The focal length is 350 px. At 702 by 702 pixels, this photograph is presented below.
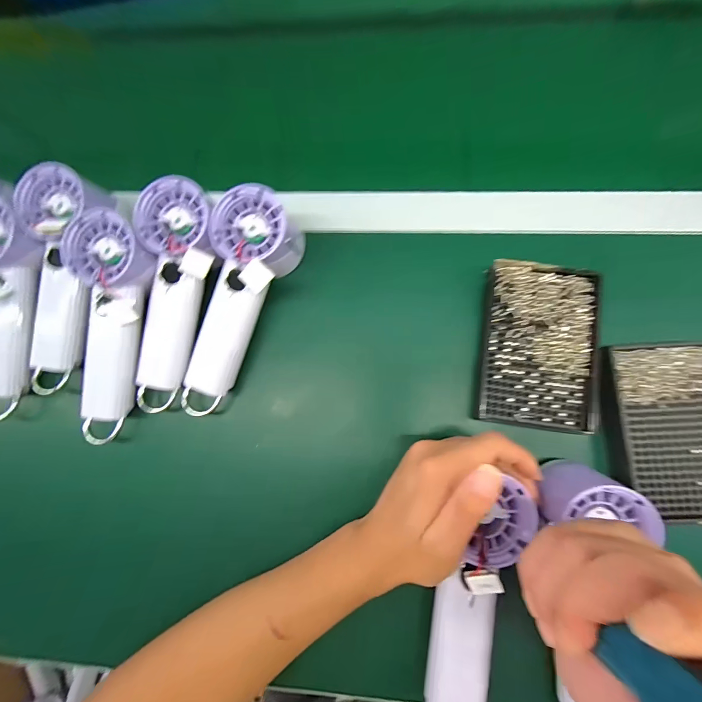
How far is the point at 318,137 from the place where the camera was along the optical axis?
0.434 m

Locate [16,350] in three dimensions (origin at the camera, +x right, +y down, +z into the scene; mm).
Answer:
(-305, 0, 323)

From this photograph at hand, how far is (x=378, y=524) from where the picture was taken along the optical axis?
0.257 meters

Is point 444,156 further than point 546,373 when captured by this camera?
Yes

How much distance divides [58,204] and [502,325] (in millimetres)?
401

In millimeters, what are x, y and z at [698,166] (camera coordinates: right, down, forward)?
(685, -364, 699)

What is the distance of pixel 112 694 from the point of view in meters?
0.248

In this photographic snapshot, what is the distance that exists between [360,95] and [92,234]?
0.349m

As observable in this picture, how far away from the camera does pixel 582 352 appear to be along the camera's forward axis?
11.66 inches

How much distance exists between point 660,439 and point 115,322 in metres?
0.459

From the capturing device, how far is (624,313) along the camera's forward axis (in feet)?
1.434

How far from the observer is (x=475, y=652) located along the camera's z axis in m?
0.250

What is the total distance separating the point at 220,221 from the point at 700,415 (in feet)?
1.375

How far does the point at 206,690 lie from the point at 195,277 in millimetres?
301

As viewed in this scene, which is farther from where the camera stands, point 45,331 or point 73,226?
point 45,331

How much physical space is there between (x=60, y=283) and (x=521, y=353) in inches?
15.88

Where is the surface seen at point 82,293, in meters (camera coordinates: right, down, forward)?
(-0.235, -0.050, 0.310)

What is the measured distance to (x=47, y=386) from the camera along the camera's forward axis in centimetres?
33.2

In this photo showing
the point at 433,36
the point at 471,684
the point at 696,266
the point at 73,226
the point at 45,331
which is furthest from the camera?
the point at 433,36

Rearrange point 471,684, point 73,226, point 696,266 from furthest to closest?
point 696,266 → point 73,226 → point 471,684

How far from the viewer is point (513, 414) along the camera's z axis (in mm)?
297

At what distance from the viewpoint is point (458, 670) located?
0.249 metres

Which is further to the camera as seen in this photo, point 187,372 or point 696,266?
point 696,266
